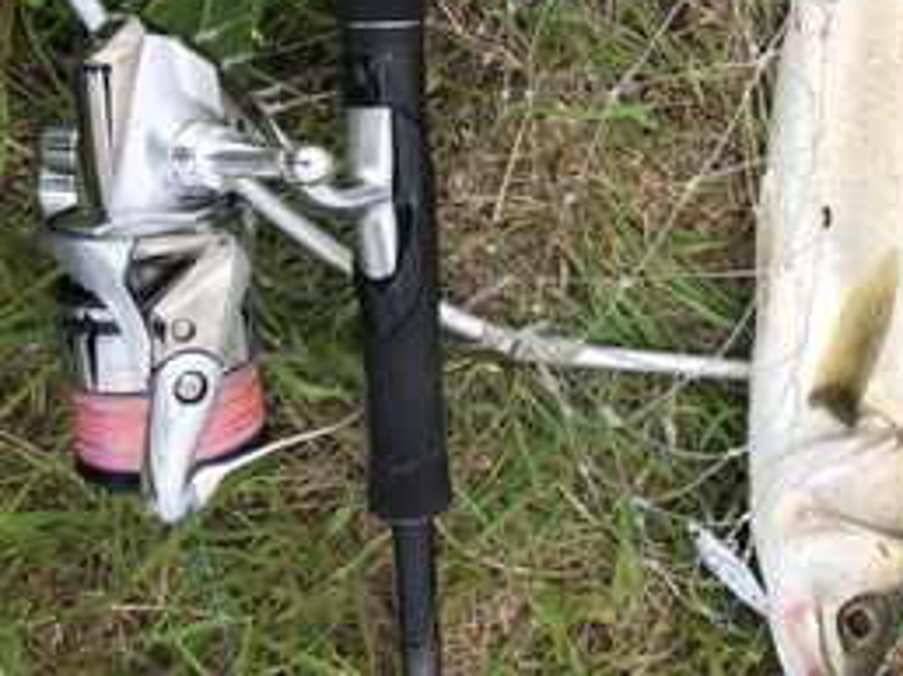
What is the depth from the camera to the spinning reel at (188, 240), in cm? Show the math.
Edges: (243, 105), (83, 473)
Physical size across the view ≈ 9.9 cm
Size in the image = √((243 − 83)² + (473 − 105)²) = 401 px
Focal length ≈ 1290 px
Distance from the camera = focal length × physical size ÷ size in the image = 1290 × 9.9 ÷ 401 = 31.8 cm
